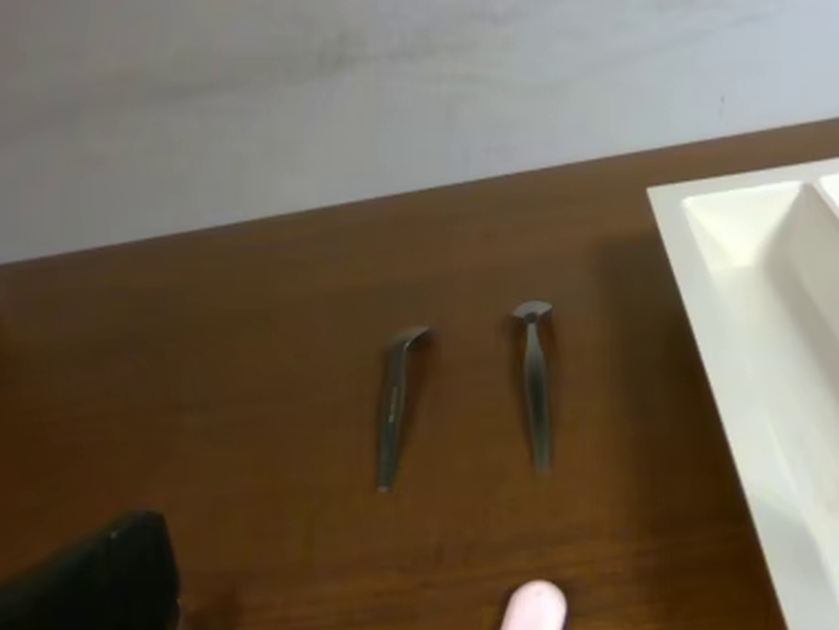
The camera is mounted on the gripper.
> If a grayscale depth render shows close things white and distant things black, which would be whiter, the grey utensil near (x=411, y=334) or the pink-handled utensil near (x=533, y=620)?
the pink-handled utensil
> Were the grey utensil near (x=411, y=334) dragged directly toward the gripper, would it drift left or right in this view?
right
